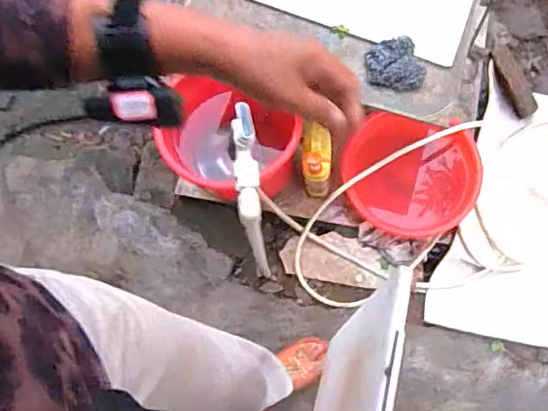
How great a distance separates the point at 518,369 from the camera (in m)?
1.198

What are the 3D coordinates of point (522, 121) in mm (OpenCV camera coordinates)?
(797, -270, 1481)

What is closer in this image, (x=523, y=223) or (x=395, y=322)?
(x=395, y=322)

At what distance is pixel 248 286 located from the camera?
1.370m

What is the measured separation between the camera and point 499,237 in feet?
4.387

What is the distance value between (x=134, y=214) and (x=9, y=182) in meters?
0.361

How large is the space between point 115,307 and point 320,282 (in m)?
0.789

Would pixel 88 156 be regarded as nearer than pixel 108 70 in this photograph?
No

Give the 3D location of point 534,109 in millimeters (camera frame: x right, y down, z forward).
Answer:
(852, -313, 1500)

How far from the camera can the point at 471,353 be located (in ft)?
4.008

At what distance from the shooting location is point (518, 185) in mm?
1403

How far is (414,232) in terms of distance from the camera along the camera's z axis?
123.1cm

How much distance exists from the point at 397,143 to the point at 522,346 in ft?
2.061

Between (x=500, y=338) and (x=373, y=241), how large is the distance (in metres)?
0.415

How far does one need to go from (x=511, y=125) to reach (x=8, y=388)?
1539 millimetres

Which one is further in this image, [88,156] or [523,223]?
[88,156]

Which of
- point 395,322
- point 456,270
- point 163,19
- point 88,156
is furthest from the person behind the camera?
point 88,156

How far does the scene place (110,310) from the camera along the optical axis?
0.600m

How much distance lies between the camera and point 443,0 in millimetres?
1052

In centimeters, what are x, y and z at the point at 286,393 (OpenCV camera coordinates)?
(3.7, 43.7, 116.8)

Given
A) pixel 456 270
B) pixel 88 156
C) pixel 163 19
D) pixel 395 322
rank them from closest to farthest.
pixel 163 19, pixel 395 322, pixel 456 270, pixel 88 156

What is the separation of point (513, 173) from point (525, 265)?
29.0 centimetres

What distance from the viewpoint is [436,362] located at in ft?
4.023
